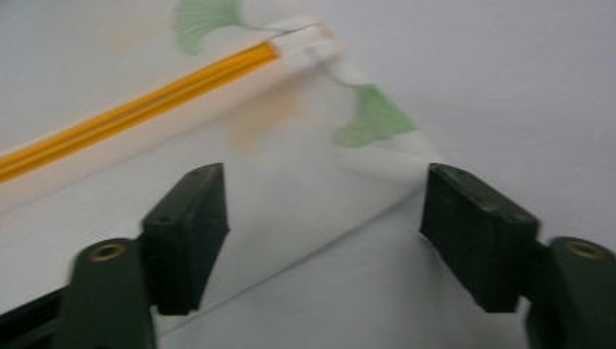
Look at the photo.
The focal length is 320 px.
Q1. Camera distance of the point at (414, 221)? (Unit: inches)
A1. ~3.8in.

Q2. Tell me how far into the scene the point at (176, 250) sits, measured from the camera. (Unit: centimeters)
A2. ~6.4cm.

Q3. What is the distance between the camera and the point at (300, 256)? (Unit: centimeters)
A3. ~10.9cm.

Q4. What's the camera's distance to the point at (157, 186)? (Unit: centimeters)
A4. ~11.2cm.

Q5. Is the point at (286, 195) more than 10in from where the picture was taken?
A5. No.

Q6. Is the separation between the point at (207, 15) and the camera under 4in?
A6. No.

